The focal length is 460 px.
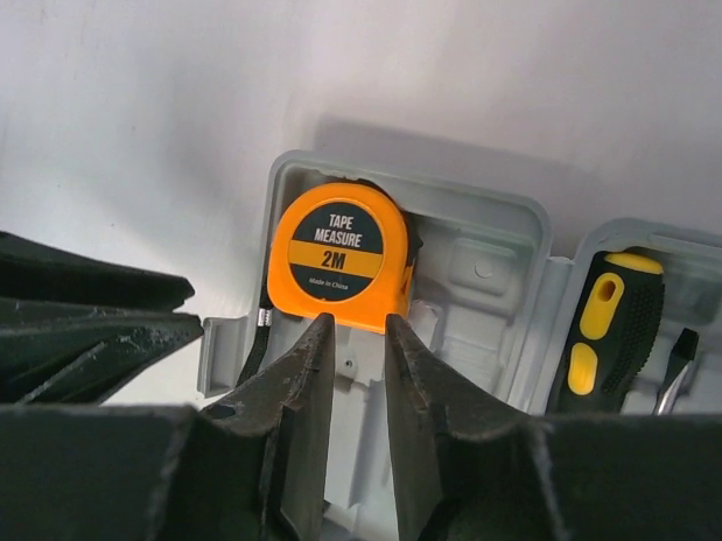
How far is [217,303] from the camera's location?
260 mm

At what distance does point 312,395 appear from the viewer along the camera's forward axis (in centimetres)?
8.4

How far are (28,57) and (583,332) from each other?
1.213ft

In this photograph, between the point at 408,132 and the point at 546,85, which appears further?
the point at 408,132

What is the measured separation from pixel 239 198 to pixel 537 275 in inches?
6.12

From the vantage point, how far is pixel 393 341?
116 mm

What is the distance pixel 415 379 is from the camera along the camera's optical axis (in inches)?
3.59

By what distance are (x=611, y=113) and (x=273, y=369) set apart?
0.15 m

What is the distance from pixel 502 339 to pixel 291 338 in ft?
0.34

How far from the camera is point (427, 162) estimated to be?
0.20m

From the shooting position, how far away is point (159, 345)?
0.19 metres

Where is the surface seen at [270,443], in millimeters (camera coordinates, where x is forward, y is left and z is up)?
(42, 8, -16)

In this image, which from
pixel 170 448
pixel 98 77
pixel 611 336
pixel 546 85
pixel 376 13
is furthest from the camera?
pixel 98 77

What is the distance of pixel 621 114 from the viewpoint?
0.528ft

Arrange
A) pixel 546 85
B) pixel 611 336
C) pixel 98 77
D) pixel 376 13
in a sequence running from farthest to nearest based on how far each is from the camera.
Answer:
pixel 98 77 → pixel 376 13 → pixel 546 85 → pixel 611 336

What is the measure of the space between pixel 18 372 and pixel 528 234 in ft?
0.65

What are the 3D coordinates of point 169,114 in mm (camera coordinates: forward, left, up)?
(255, 107, 87)

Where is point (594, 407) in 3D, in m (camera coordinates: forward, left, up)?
(0.157, -0.081, -0.048)

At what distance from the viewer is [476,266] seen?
0.19m

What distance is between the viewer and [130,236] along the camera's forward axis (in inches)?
11.19

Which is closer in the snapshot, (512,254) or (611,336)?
(611,336)

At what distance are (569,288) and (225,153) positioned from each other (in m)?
0.18

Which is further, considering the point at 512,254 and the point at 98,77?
the point at 98,77
